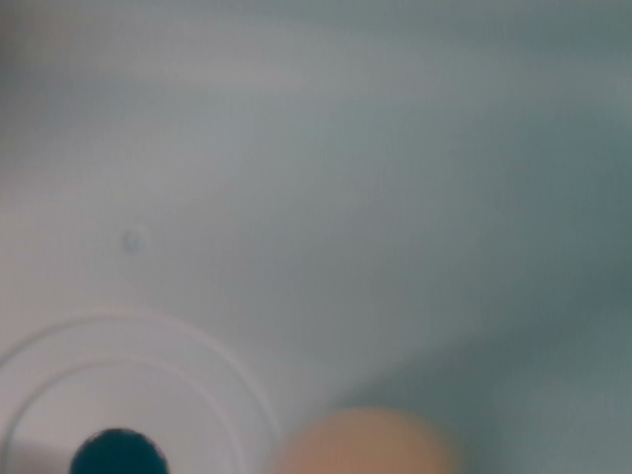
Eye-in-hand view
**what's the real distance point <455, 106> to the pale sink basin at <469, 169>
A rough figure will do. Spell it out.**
One centimetre

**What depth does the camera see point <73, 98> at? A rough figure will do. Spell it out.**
Eighteen centimetres

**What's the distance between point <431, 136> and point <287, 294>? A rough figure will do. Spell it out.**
Four centimetres

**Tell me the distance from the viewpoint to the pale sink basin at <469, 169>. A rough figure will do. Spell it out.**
Eighteen centimetres

